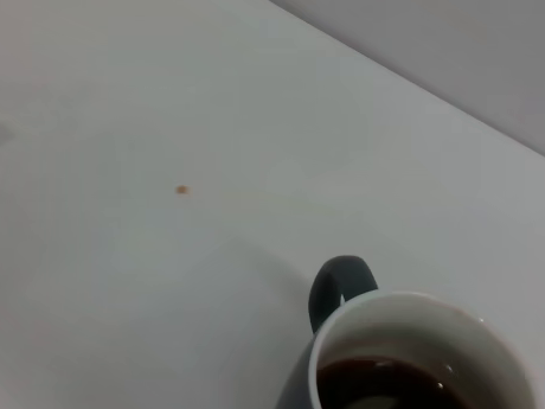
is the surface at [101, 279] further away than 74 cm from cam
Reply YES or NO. NO.
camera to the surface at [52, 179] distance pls 39.3 cm.
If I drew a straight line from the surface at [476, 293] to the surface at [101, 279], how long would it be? 19.2 cm.
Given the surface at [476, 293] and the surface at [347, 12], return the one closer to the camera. The surface at [476, 293].
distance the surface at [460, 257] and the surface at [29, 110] 26.3 cm.
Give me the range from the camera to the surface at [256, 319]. 34.7 cm.
